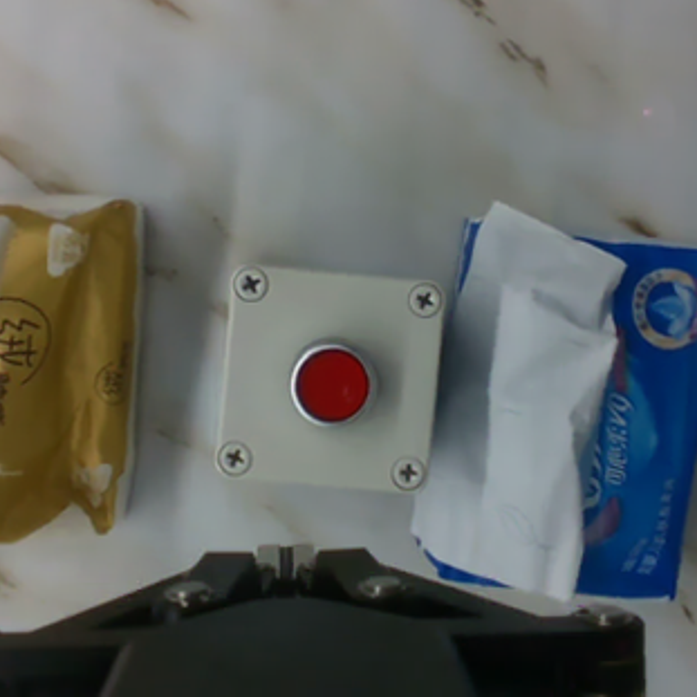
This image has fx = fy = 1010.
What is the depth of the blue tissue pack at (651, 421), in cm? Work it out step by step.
Actual size ≈ 13.7 cm
Endpoints: (649, 597), (654, 245)
Size in the image = √((654 - 649)² + (597 - 245)²) = 352 px
Depth = focal length × actual size / size in the image = 1010 × 13.7 / 352 = 39.3 cm
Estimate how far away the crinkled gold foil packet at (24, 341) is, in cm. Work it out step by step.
Actual size ≈ 12.2 cm
Endpoints: (24, 202), (24, 534)
Size in the image = 534 - 202 = 332 px
Depth = focal length × actual size / size in the image = 1010 × 12.2 / 332 = 37.1 cm
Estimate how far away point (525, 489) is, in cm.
37.0
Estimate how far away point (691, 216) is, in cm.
43.2
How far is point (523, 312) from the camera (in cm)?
37.0
